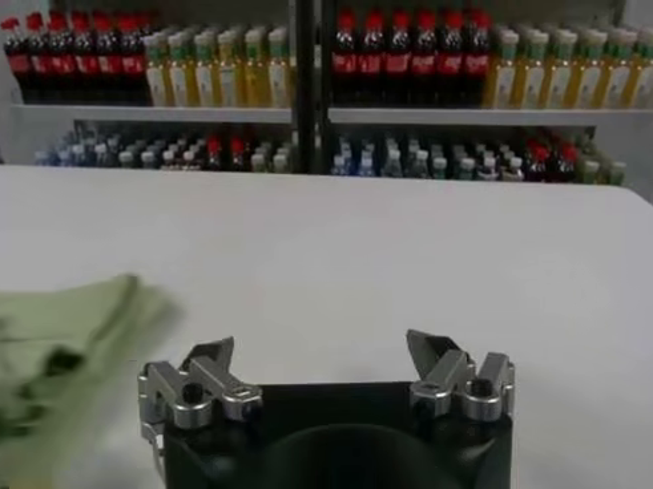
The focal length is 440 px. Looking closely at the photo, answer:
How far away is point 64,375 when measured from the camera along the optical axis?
301 millimetres

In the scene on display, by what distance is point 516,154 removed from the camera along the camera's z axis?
136.0 cm

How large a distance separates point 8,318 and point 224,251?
0.19 metres

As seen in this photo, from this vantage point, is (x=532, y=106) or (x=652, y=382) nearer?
(x=652, y=382)

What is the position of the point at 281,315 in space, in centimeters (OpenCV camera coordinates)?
(-3.7, 5.9, 36.2)

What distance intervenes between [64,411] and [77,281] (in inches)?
6.15

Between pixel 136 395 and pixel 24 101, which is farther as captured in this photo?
pixel 24 101

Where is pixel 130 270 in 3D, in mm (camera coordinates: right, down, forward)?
(-187, 25, 415)

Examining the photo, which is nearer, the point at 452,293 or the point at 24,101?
the point at 452,293

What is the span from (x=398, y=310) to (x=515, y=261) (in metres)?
0.15

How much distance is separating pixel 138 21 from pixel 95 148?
0.41m

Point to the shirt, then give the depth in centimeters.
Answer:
(3, 360), 30.8 centimeters

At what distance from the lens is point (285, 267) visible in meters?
0.42

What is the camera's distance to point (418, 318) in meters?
0.36

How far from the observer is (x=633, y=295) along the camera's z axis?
392mm

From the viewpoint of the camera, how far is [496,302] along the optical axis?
0.38m

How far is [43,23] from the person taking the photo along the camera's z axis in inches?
50.73

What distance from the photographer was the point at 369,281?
1.329 ft
